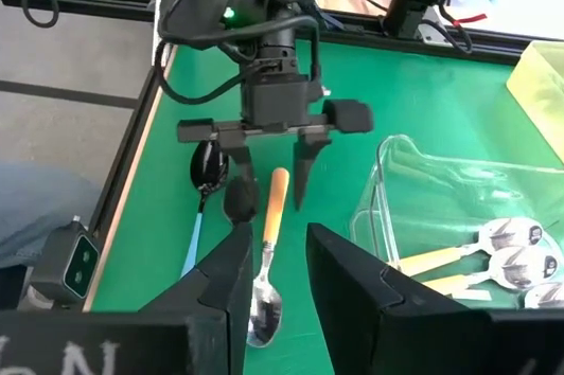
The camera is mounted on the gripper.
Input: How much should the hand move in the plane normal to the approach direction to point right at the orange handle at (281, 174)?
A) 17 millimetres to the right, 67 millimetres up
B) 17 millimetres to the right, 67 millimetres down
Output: B
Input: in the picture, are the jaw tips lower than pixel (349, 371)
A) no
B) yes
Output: A
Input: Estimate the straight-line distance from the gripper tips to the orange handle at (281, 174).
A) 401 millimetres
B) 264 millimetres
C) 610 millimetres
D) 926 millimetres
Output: B
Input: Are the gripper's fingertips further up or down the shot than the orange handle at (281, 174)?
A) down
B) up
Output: A
